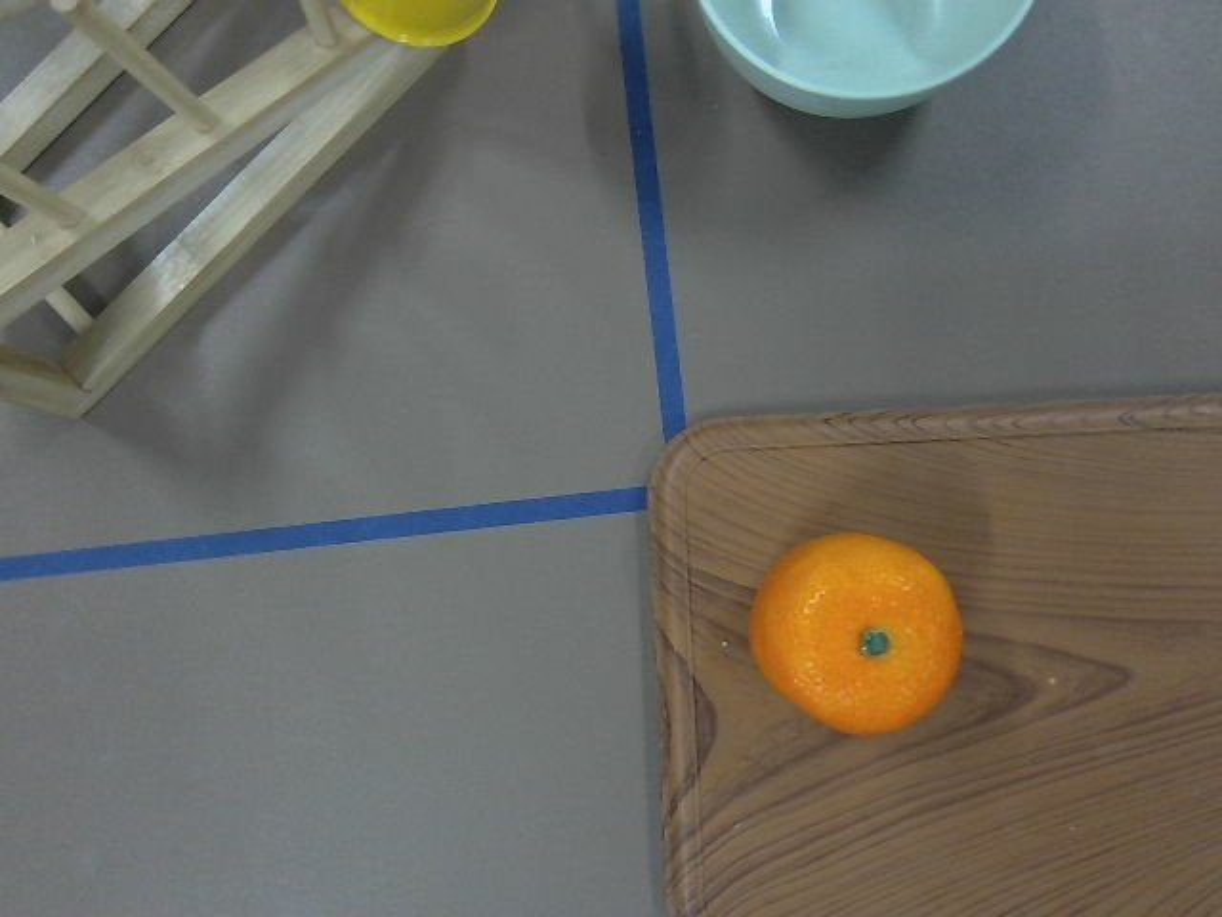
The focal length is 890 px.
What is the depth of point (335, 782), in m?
0.36
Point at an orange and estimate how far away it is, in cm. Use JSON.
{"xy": [854, 616], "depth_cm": 29.8}
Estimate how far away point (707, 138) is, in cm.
37.7
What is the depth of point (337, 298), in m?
0.38
